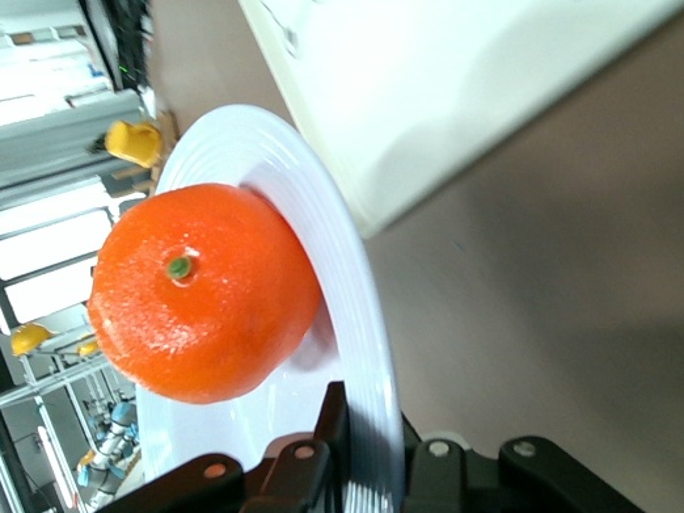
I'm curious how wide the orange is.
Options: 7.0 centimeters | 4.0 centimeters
7.0 centimeters
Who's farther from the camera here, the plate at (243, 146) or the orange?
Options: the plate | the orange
the plate
